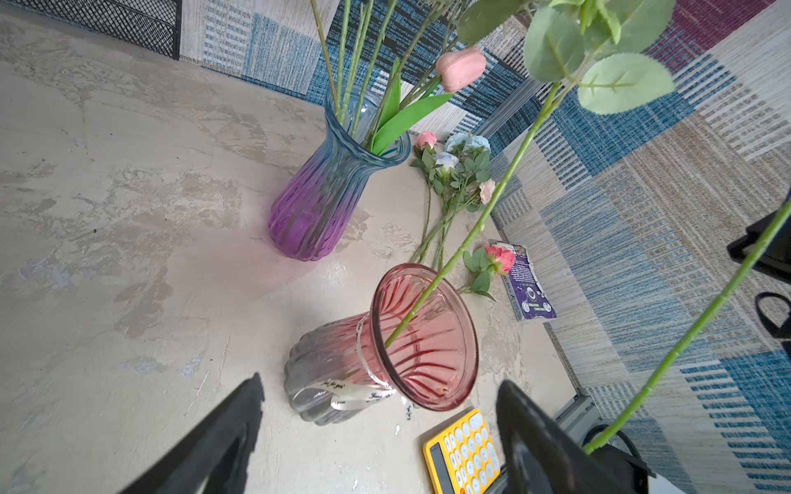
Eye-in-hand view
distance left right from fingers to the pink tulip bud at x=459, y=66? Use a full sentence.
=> The side-to-side move that centers the gripper on the pink tulip bud at x=459, y=66 is 78 mm to the right.
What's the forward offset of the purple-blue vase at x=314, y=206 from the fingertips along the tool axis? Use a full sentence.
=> The axial distance from the jaws to the purple-blue vase at x=314, y=206 is 258 mm.
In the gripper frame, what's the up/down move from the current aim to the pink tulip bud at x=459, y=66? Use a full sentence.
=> According to the wrist camera, the pink tulip bud at x=459, y=66 sits relative to the claw's center line at 107 mm up.
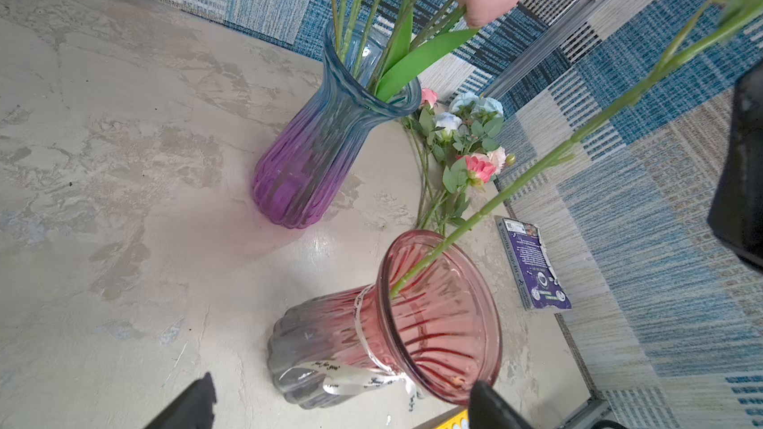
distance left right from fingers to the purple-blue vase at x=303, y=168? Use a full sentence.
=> The side-to-side move that centers the gripper on the purple-blue vase at x=303, y=168 is 38 mm to the left.
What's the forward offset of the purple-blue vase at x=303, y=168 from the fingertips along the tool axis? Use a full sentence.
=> The axial distance from the jaws to the purple-blue vase at x=303, y=168 is 256 mm.
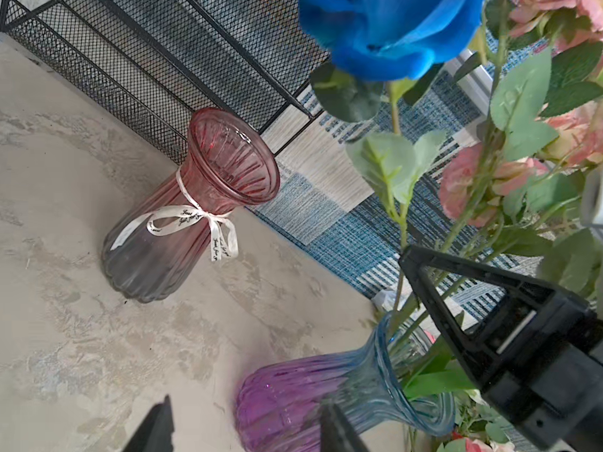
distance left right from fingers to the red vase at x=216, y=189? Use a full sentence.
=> The side-to-side move that centers the gripper on the red vase at x=216, y=189 is 24 mm to the left.
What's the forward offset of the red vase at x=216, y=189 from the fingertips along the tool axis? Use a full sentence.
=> The axial distance from the jaws to the red vase at x=216, y=189 is 226 mm.
